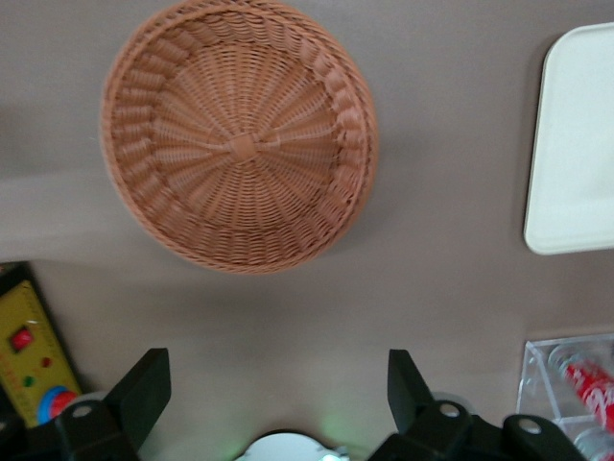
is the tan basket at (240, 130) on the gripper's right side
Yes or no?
no
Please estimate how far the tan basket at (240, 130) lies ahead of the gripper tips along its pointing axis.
29.0 centimeters
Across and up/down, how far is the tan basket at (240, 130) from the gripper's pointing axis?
6.6 centimeters left / 12.7 centimeters up
